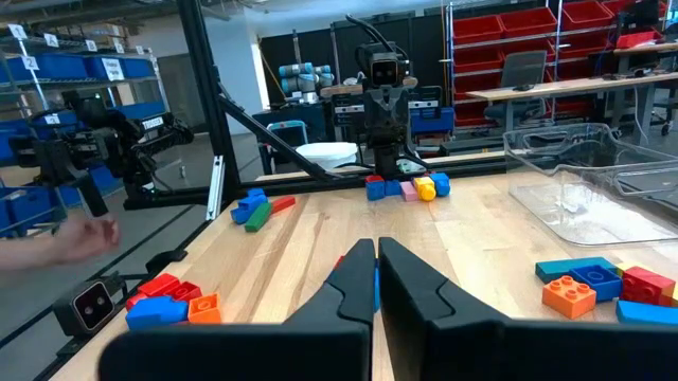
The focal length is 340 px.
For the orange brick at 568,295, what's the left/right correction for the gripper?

Right by 20.4 centimetres

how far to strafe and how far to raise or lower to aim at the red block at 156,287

Left by 24.2 centimetres, down by 20.5 centimetres

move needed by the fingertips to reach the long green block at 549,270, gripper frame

Right by 21.8 centimetres, down by 15.7 centimetres, forward by 22.6 centimetres

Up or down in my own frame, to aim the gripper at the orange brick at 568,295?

Down

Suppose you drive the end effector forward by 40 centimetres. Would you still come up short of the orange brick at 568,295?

No

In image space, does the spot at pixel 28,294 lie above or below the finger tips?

Below

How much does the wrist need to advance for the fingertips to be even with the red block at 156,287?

26.0 centimetres

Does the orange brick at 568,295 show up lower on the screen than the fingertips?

Yes

